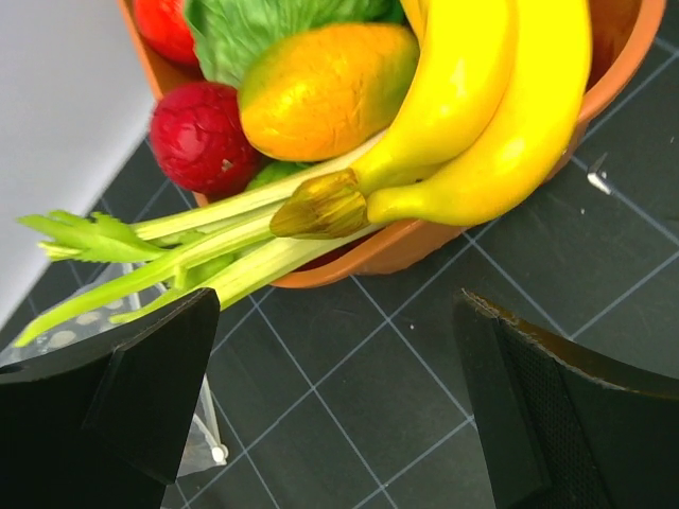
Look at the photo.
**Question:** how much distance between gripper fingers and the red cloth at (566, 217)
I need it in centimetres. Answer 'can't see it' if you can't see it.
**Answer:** can't see it

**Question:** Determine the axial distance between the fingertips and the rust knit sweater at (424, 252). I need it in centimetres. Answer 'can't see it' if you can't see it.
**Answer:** can't see it

